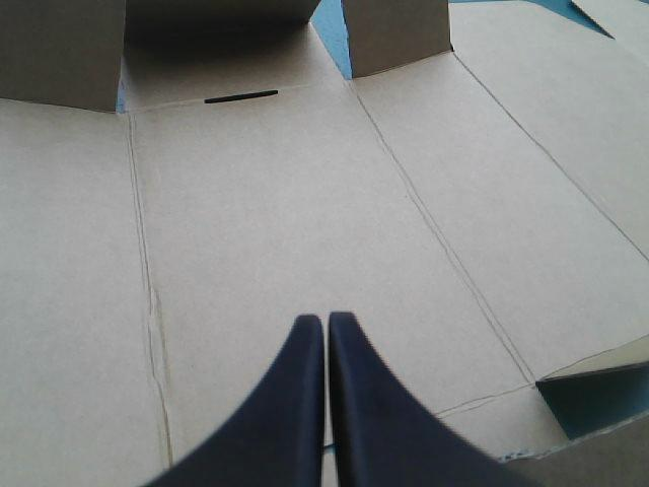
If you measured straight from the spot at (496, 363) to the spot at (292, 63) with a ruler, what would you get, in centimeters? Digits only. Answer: 31.1
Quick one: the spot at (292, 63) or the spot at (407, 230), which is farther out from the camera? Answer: spot at (292, 63)
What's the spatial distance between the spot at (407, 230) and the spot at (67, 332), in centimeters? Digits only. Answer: 20.5
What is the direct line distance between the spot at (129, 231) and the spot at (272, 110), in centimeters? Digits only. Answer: 15.5
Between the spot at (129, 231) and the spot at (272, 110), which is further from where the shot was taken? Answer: spot at (272, 110)
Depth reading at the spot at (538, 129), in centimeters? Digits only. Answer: 39.9
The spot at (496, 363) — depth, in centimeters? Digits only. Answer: 26.4
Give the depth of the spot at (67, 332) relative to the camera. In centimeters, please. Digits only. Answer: 26.8
